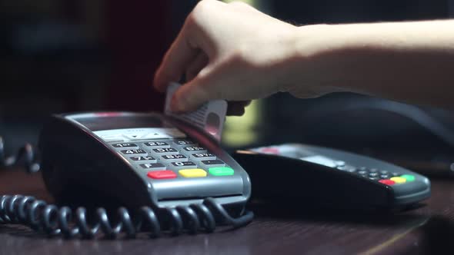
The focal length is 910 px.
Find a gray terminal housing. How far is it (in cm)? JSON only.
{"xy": [120, 172], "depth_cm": 71.4}
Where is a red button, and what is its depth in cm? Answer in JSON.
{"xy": [161, 174], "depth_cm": 70.5}
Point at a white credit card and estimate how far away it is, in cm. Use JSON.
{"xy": [201, 114], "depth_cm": 84.1}
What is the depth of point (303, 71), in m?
0.766
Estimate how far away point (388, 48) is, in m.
0.741
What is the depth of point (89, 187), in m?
0.748
